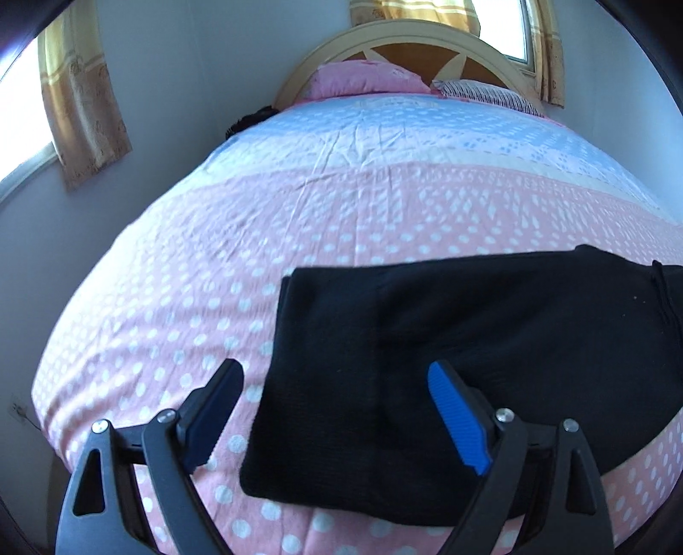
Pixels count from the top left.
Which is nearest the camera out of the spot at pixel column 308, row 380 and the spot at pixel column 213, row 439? The spot at pixel column 213, row 439
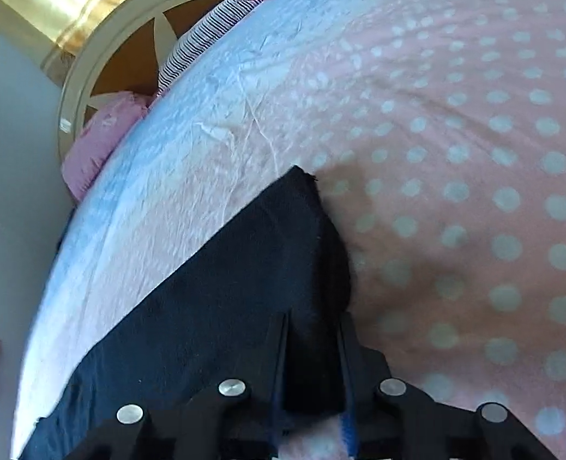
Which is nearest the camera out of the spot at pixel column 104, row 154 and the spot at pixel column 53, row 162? The spot at pixel column 104, row 154
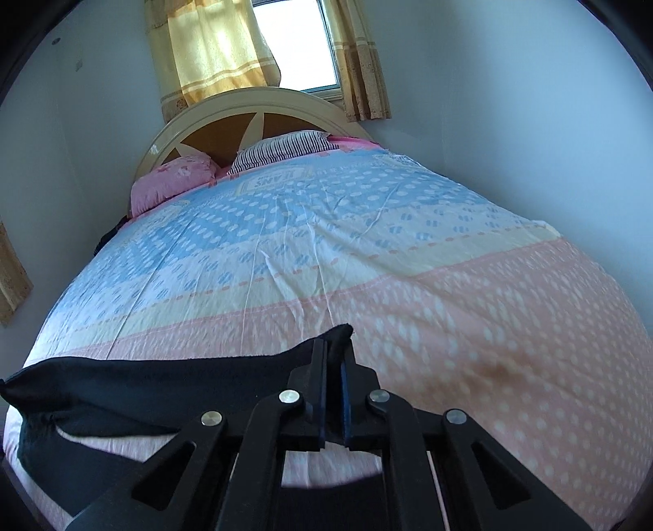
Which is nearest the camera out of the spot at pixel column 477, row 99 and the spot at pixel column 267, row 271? The spot at pixel column 267, row 271
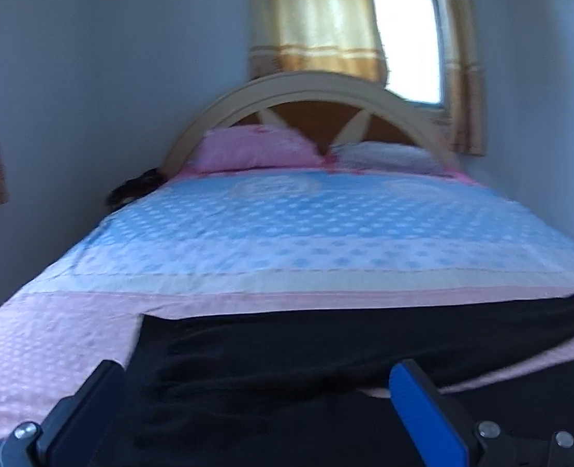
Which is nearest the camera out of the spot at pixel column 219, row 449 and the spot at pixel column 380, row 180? The spot at pixel column 219, row 449
